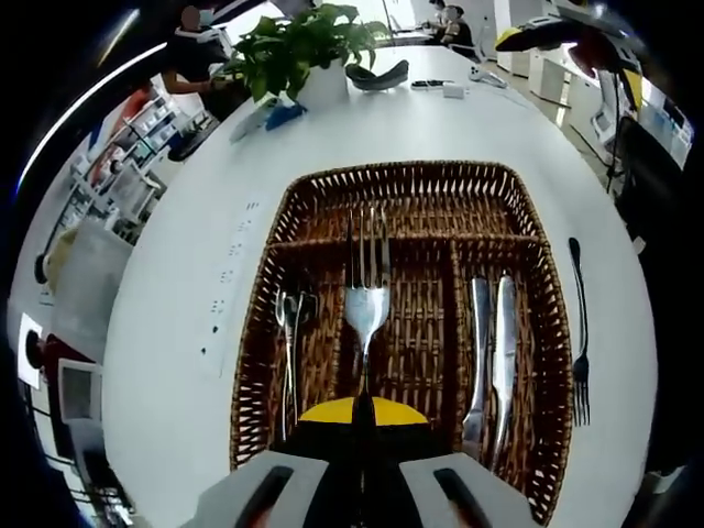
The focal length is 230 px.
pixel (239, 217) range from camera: 32.2 centimeters
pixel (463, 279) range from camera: 19.6 centimeters
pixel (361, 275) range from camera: 13.7 centimeters
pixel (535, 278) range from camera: 16.5 centimeters
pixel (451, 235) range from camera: 16.8 centimeters
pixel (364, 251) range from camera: 13.9 centimeters
